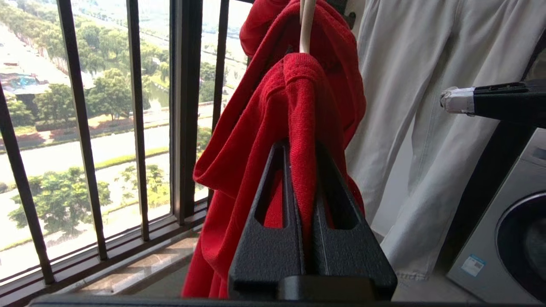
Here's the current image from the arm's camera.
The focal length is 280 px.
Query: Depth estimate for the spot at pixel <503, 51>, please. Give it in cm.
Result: 52.3
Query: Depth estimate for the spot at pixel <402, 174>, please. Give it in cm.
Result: 77.9
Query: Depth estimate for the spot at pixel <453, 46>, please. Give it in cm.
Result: 58.7
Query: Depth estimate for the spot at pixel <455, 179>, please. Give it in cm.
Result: 65.3
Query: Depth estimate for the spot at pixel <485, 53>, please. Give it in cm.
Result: 55.1
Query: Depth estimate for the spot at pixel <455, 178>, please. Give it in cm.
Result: 65.2
